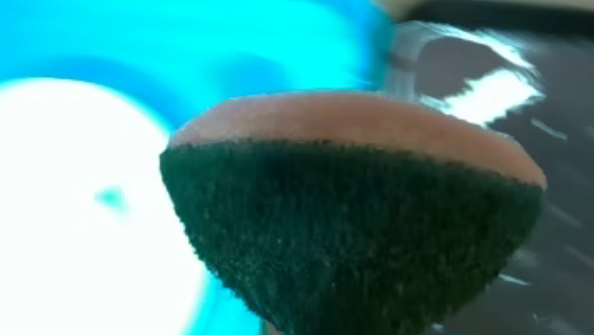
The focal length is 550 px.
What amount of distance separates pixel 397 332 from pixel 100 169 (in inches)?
11.10

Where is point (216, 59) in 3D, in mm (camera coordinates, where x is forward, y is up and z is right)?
(314, 62, -45)

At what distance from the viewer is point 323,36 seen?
0.994 ft

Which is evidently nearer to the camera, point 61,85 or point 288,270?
point 288,270

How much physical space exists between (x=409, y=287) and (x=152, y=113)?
271 mm

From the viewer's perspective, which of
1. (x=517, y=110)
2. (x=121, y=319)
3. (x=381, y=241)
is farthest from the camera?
(x=121, y=319)

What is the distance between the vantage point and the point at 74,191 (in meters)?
0.326

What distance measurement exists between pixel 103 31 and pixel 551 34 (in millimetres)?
253

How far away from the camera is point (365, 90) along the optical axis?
298 mm

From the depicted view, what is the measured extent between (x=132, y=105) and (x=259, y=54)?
0.080 meters

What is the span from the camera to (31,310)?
32.8 centimetres

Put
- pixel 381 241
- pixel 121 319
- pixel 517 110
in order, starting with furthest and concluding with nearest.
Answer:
pixel 121 319, pixel 517 110, pixel 381 241

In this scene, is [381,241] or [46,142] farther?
[46,142]

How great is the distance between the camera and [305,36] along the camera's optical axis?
30.5 centimetres

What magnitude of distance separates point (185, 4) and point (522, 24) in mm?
189

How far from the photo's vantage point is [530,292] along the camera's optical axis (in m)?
0.283

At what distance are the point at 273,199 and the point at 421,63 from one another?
0.794 ft

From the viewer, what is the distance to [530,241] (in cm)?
28.3

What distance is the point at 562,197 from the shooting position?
280 mm

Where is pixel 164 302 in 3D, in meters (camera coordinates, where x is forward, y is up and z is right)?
(0.313, -0.076, -0.074)

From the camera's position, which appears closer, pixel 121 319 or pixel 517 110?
pixel 517 110

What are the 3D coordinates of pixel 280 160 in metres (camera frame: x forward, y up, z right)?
(0.069, 0.001, -0.002)

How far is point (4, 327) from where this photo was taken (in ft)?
1.084
